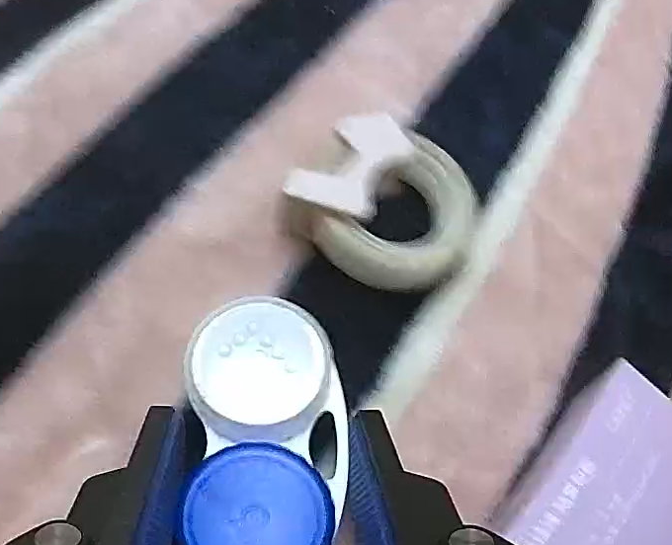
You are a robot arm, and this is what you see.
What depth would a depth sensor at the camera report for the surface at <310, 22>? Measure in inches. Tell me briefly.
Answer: Roughly 7.3 inches.
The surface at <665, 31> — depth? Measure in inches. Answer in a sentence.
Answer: I'd estimate 9.2 inches.
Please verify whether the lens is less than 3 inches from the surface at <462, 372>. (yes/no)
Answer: no
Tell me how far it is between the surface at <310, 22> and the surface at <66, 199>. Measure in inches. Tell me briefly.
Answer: Roughly 3.8 inches.
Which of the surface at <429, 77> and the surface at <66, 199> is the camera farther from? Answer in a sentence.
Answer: The surface at <429, 77> sits farther back.
